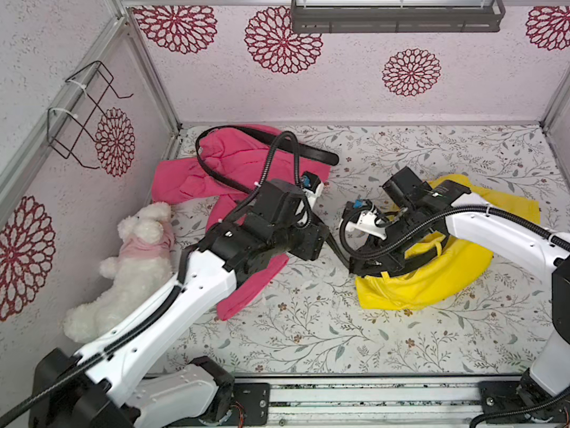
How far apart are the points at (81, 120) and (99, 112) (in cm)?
5.3
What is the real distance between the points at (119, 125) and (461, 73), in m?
0.930
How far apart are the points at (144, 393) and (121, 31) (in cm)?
79.1
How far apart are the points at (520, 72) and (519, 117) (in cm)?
17.3
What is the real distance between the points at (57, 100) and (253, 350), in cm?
63.0
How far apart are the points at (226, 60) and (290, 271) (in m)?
0.600
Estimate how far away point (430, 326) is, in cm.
85.2
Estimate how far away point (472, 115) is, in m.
1.265
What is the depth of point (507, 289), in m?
0.902
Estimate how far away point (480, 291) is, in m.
0.901
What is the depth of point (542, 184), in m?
1.092
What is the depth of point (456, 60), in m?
1.110
